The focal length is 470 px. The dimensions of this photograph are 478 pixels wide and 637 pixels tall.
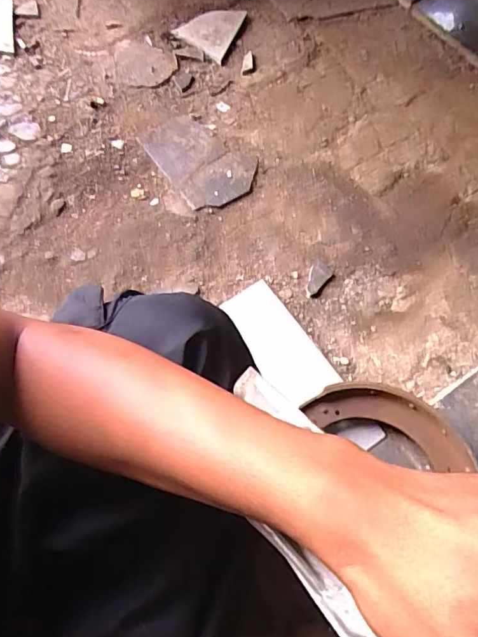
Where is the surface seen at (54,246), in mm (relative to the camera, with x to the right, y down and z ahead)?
(-273, -107, 684)

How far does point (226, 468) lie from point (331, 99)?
2.507 feet

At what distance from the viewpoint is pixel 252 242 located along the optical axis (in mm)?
716

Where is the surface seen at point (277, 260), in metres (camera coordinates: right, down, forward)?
(0.056, -0.086, 0.707)

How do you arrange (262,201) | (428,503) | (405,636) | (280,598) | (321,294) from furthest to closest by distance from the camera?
1. (262,201)
2. (321,294)
3. (280,598)
4. (428,503)
5. (405,636)

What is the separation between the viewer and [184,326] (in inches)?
14.21

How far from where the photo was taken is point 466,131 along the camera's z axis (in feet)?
2.648

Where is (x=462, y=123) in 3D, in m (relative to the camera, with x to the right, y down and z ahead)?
(0.374, -0.329, 0.818)

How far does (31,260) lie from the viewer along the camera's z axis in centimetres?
67.3

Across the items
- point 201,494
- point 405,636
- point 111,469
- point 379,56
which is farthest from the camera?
point 379,56

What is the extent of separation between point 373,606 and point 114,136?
76.6 cm

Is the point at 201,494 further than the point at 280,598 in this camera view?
No

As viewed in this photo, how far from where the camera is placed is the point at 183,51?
85.5 centimetres

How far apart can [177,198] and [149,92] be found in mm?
238

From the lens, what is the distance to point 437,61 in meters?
0.855

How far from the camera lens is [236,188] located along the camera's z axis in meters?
0.751

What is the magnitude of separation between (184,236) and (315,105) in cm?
35.2

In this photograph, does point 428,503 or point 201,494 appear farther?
point 201,494

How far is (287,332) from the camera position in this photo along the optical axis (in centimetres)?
63.8

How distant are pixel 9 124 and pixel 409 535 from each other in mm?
816

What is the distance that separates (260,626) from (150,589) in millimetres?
191

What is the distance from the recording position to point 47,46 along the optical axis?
0.833 m
